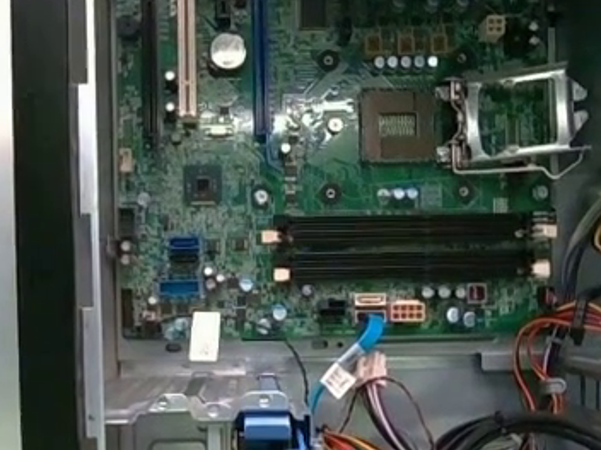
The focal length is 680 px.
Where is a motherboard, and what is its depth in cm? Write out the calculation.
Position in the image: (297, 196)
Edge pixels: (117, 124), (550, 120)
Size in the image = sqrt((550 - 117)**2 + (124 - 120)**2) = 433 px
Actual size ~ 24.1 cm
Depth = focal length * actual size / size in the image = 680 * 24.1 / 433 = 37.8 cm
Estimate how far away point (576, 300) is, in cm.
36.3
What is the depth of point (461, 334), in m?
0.39
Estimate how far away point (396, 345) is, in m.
0.39
